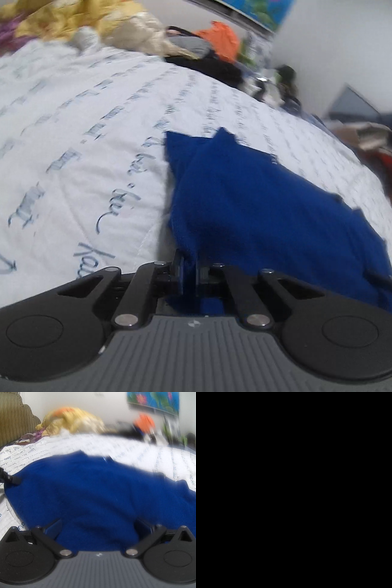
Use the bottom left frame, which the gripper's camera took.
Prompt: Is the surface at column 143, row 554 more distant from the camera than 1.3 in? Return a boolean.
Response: true

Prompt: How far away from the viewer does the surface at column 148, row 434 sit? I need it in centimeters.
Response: 70.4

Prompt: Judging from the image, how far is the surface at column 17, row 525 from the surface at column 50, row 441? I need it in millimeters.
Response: 560

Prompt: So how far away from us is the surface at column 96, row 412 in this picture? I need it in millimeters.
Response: 1823

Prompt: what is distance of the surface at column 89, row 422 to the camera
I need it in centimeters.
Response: 76.5

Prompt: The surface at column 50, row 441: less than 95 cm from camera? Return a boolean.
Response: true

